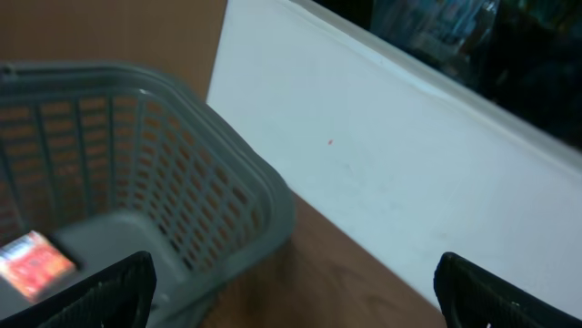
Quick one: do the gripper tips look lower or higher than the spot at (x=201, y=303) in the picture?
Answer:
Higher
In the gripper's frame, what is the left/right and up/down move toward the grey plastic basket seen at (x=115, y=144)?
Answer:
Left 242 mm, down 79 mm
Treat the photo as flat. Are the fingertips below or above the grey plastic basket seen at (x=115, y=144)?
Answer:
Below
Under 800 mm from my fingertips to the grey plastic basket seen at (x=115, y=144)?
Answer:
Yes
